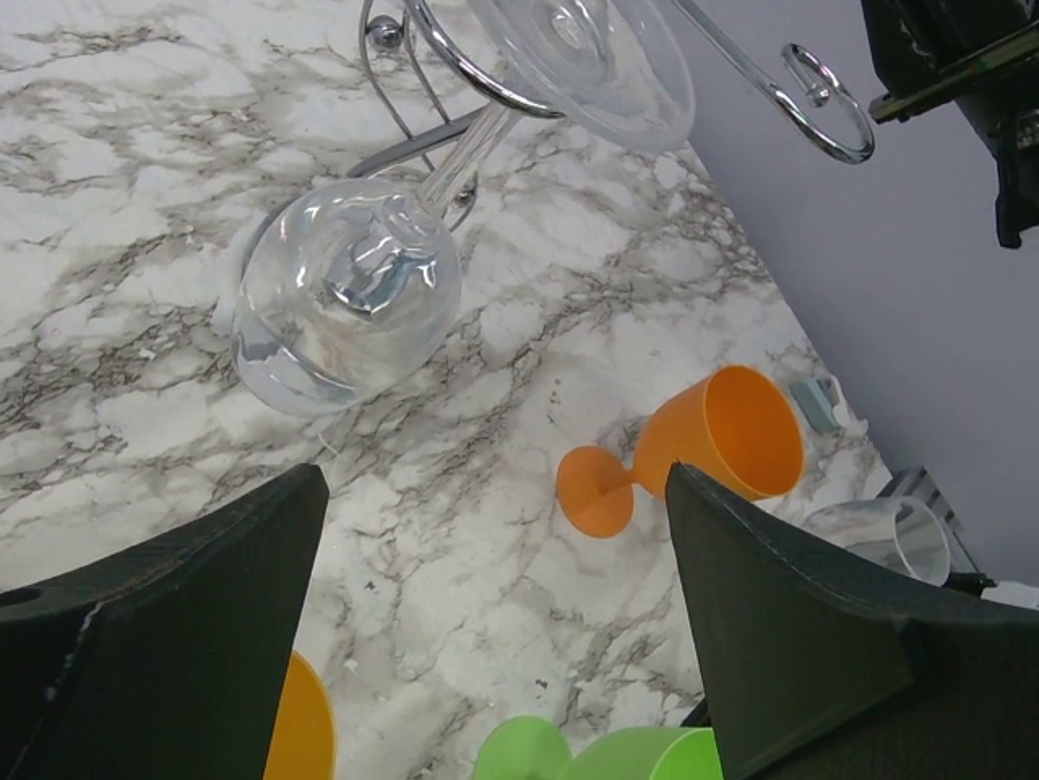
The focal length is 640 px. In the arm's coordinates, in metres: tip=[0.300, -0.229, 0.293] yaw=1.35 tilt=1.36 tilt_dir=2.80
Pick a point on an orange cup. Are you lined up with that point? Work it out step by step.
Orange cup: pixel (731, 426)
Spot straight below the gripper: (273, 616)
Error right in the image ~ 0.252 m
Error up in the image ~ 0.123 m
Image right, in the arm's axes = (cos(yaw), sin(yaw)) = (cos(1.35), sin(1.35)) = (0.219, 0.976)
Image up, in the arm's axes = (-sin(yaw), cos(yaw)) = (-0.976, 0.219)
Move = error right * image right + error up * image up = 0.252 * (0.219, 0.976) + 0.123 * (-0.976, 0.219) = (-0.065, 0.273) m
Target = tip + move = (0.300, -0.229) + (-0.065, 0.273) = (0.235, 0.044) m
Distance to move = sqrt((-0.065)**2 + 0.273**2) = 0.281 m
Lined up (within 0.02 m)? 0.281 >= 0.02, so no
